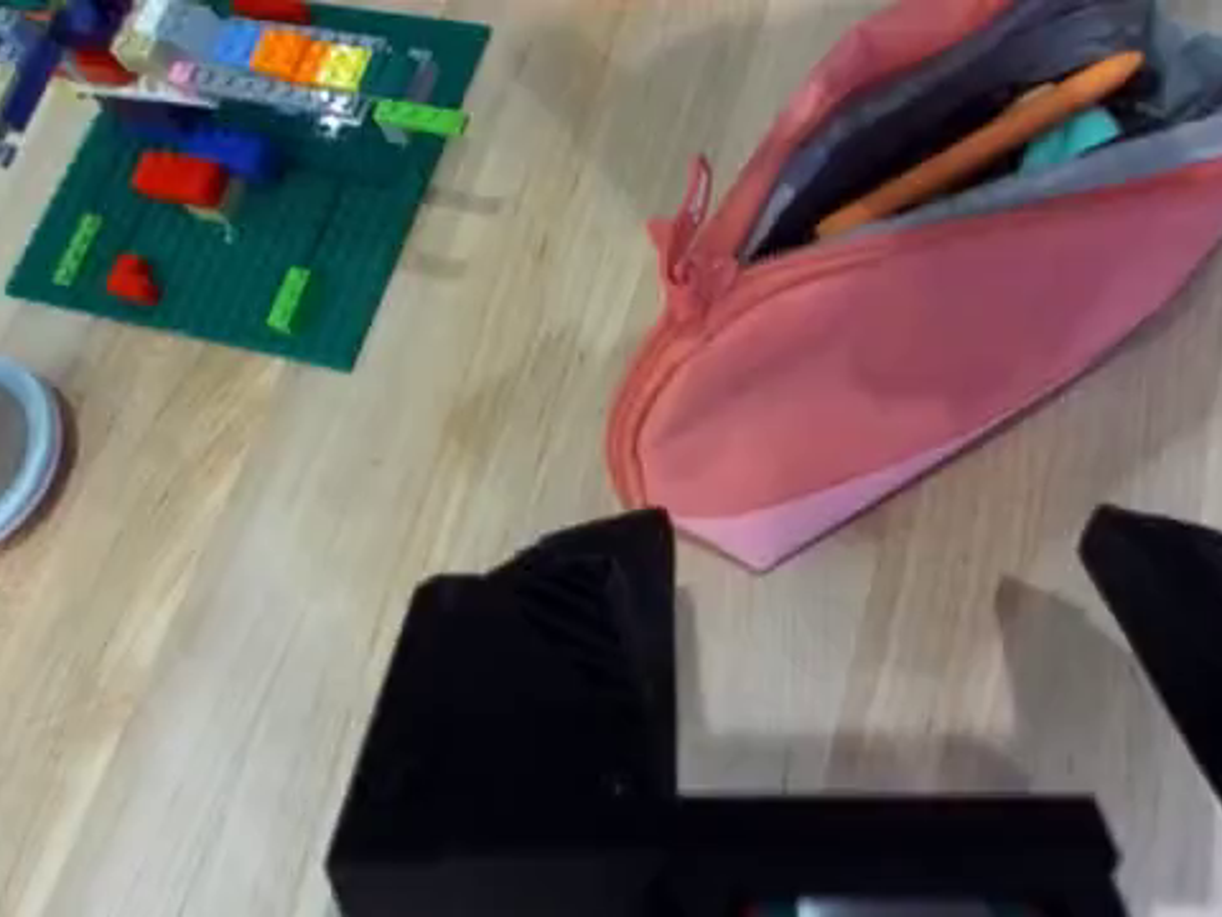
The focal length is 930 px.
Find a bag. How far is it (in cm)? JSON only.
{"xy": [933, 334], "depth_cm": 24.4}
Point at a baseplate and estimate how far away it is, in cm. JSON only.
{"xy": [248, 215], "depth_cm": 36.9}
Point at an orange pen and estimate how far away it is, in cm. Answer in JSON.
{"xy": [983, 143], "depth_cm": 28.5}
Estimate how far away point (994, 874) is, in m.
0.097
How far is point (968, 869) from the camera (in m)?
0.097
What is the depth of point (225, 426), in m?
0.345
